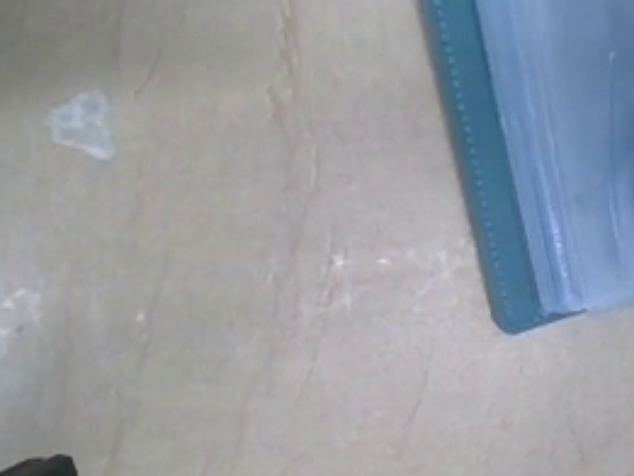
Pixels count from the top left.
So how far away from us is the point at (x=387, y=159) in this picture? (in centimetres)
27.4 centimetres
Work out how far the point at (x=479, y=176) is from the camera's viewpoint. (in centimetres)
27.4 centimetres
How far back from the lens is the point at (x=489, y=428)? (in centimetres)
29.9 centimetres
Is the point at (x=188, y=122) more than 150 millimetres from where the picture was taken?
Yes
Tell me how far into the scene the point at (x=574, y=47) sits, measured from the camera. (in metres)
0.262 metres
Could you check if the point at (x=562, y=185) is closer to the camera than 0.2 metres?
No
